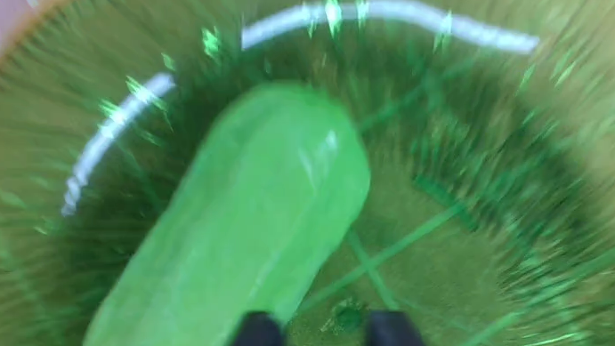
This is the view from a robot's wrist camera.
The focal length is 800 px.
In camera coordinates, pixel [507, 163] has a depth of 25 cm.
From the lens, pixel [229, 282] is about 20 cm away.
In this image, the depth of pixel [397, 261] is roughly 25 cm.
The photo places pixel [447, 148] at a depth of 25 cm.
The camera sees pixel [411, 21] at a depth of 24 cm.
